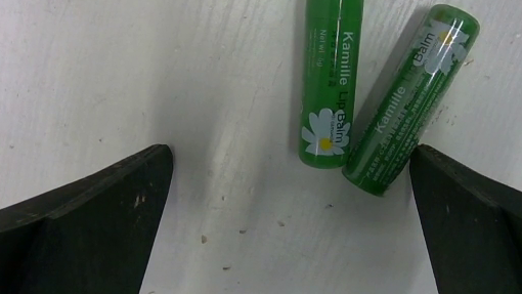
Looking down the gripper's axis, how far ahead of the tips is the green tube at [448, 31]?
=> 1.9 cm
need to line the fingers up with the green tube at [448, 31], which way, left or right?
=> right
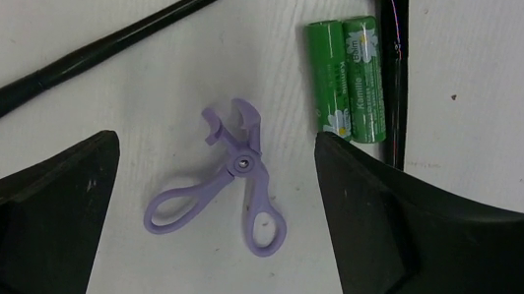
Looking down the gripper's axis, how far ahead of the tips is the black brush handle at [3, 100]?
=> 4.1 cm
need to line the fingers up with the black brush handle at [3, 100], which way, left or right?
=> left
